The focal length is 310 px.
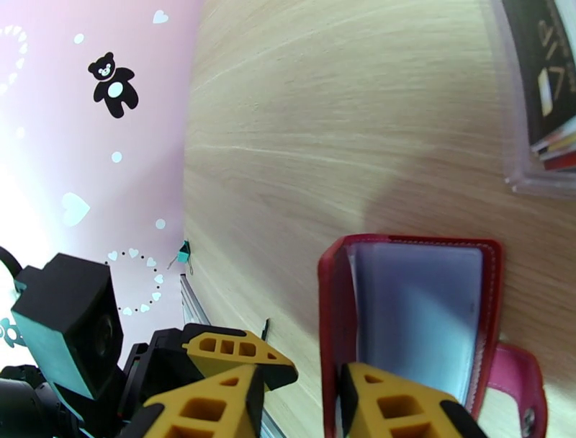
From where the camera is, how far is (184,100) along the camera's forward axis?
0.54 m

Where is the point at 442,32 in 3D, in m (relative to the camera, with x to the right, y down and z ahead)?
(0.063, -0.084, 0.098)

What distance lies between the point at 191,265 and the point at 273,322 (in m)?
0.33

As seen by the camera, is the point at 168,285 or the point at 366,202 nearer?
the point at 366,202

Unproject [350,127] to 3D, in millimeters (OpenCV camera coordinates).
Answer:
(29, -53, 157)

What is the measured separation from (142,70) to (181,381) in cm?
56.5

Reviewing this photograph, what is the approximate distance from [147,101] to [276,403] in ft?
1.84

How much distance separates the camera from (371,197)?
15.0 cm

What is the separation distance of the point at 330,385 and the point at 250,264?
0.21 metres

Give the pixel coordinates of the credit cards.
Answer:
(548, 72)

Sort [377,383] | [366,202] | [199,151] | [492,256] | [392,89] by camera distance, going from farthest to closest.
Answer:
[199,151] > [366,202] > [392,89] > [492,256] > [377,383]

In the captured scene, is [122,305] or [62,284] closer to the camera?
[62,284]

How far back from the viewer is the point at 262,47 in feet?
0.77

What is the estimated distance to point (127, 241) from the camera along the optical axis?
56.8 cm

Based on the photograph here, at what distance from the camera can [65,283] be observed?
8.5cm

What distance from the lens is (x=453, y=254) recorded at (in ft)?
0.35

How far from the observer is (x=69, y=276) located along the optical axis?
0.292ft

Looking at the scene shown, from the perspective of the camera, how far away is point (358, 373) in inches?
3.13
